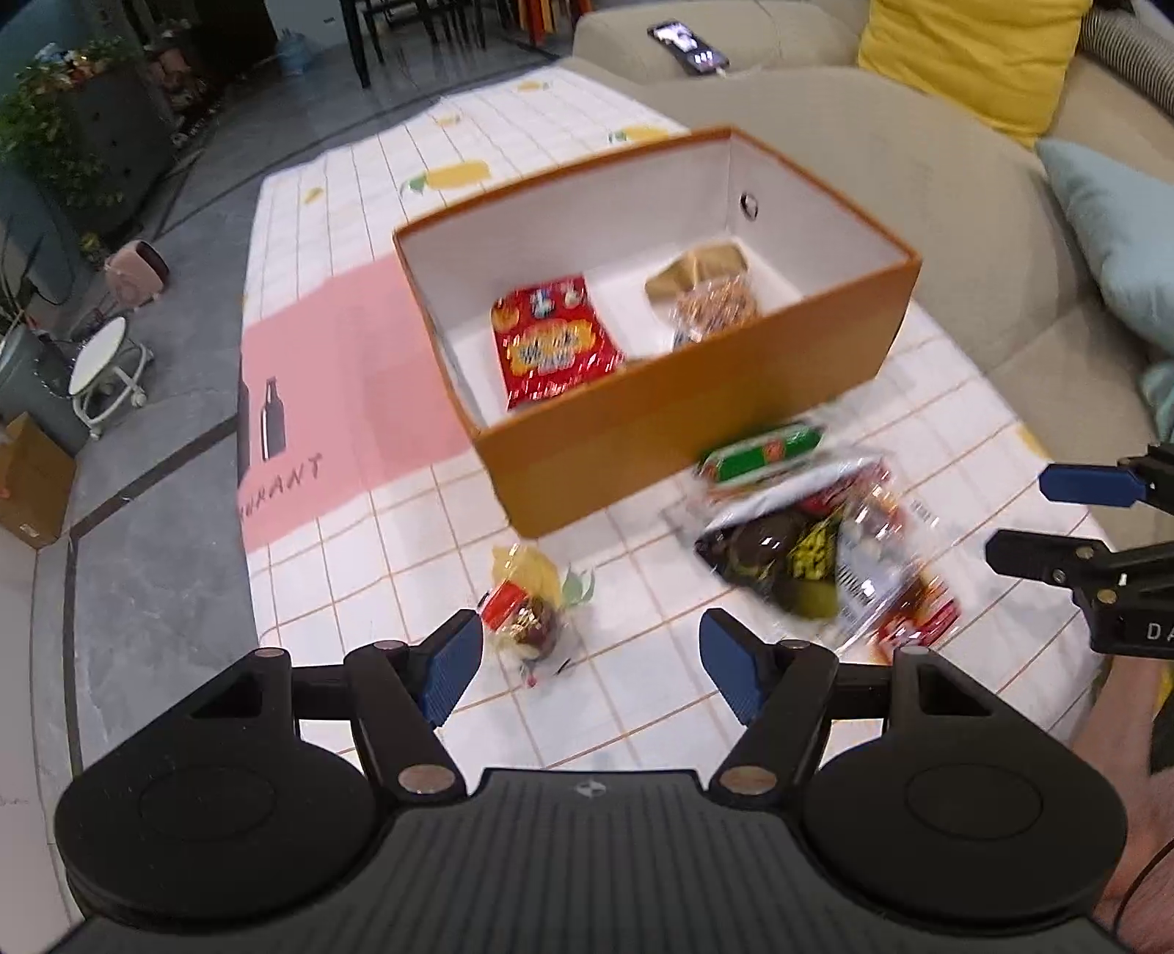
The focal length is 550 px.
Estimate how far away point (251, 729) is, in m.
0.06
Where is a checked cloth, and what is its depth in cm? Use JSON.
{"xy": [409, 558], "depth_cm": 33.8}
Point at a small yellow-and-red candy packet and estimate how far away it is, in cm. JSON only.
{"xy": [524, 610], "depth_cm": 27.4}
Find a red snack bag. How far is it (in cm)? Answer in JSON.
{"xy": [553, 345], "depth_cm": 37.8}
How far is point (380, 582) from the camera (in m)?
0.33
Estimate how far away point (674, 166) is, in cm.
38.6
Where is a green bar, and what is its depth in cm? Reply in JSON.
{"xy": [764, 456], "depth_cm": 32.8}
